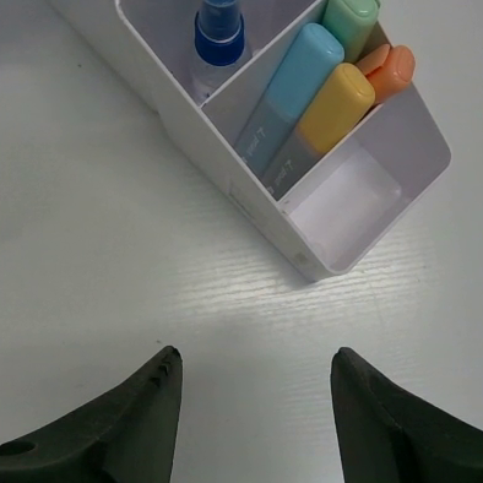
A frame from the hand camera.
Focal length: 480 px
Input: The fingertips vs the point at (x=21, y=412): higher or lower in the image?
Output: higher
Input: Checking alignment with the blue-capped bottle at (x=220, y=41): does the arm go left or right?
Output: left
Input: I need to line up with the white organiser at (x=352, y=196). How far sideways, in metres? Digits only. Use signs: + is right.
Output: +0.062
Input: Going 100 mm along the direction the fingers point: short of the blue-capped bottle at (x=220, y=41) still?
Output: yes
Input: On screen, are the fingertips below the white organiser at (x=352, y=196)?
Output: yes
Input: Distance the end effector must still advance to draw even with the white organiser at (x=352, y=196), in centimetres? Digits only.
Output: 17.0
